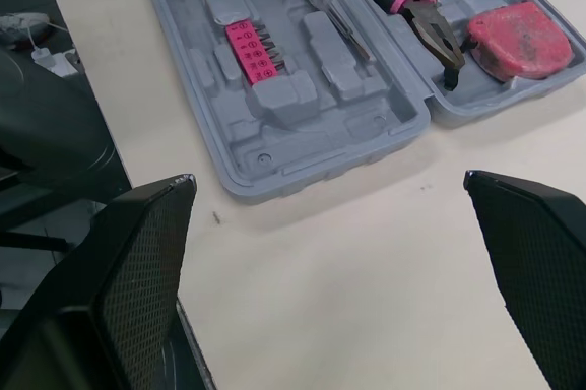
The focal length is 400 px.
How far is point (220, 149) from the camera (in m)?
0.209
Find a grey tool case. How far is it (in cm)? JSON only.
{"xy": [280, 131], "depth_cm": 22.2}
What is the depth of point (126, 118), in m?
0.226
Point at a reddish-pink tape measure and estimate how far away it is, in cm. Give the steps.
Position in the image: (519, 41)
Endpoints: (472, 55), (564, 32)
Size in the image = sqrt((564 - 472)^2 + (55 - 32)^2) = 95 px
Physical size: about 6.3 cm
Depth = focal length * physical size / size in the image = 400 * 6.3 / 95 = 26.5 cm
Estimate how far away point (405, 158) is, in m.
0.226
